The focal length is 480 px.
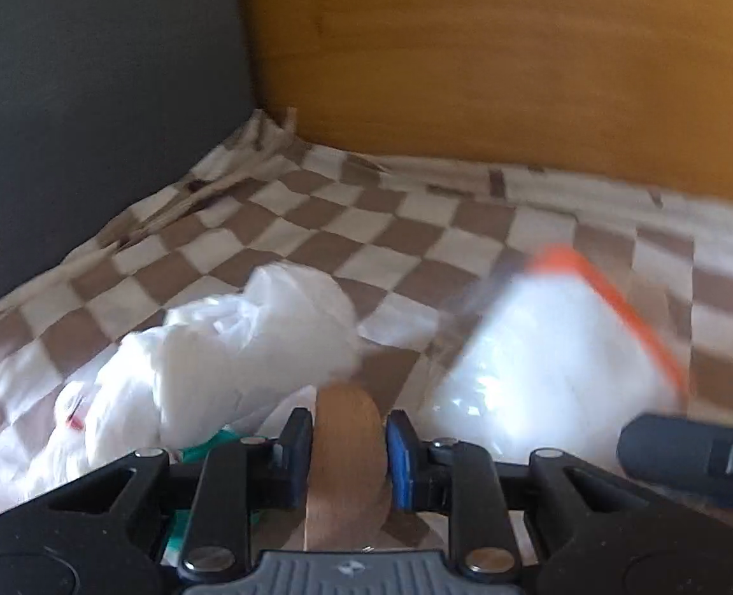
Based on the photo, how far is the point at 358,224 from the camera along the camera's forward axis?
331mm

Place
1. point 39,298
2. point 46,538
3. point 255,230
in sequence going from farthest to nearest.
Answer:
point 255,230
point 39,298
point 46,538

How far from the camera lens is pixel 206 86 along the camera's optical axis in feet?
1.17

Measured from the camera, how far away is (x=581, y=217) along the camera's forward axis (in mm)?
290

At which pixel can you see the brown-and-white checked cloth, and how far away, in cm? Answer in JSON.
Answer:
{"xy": [416, 222], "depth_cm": 31.9}

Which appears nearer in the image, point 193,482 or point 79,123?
point 193,482

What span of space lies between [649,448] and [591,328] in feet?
0.16

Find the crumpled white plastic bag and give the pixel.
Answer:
(248, 349)

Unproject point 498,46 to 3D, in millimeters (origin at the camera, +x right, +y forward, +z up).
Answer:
(91, 283, 171)

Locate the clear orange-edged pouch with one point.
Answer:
(555,361)

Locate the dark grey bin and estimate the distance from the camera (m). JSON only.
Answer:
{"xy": [32, 88], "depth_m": 0.234}

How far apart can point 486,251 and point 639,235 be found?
0.341 ft

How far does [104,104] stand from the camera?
0.28 m

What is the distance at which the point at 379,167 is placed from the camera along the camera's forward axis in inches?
14.91

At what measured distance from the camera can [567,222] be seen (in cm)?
28.9

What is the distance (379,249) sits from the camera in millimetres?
300

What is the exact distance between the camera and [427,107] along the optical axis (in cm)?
34.0

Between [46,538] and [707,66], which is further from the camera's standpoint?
[707,66]

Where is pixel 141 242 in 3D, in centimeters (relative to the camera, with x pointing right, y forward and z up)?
(-16.5, 32.0, 4.2)

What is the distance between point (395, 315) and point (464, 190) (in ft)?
0.47

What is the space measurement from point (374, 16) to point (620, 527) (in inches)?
14.24
